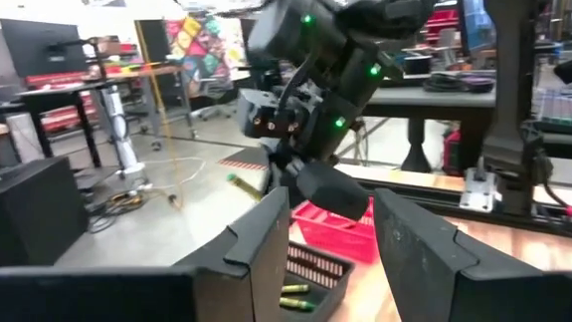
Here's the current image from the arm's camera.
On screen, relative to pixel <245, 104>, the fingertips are lower.
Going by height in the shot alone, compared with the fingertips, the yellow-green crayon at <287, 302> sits lower.
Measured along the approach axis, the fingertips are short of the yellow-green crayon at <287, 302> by 9.0 in.
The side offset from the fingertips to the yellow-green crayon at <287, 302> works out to 1.2 in to the left.
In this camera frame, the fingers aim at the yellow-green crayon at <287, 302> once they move down.
